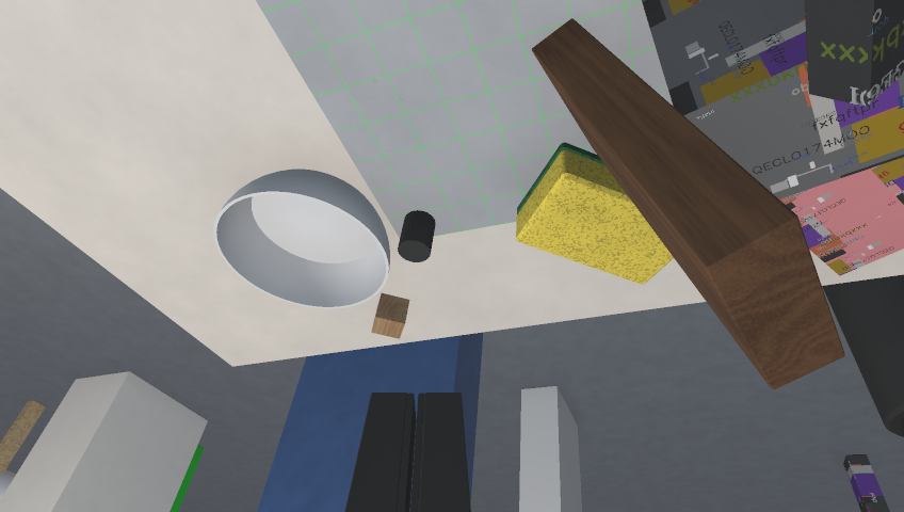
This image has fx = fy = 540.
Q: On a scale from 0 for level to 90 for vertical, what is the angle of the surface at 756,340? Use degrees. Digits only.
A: 17
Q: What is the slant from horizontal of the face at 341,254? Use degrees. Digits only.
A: 0
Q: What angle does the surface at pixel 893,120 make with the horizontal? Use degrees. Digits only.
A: 0
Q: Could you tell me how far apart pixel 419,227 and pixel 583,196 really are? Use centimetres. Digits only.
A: 10.4
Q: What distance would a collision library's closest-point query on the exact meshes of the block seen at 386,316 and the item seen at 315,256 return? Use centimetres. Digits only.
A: 3.5
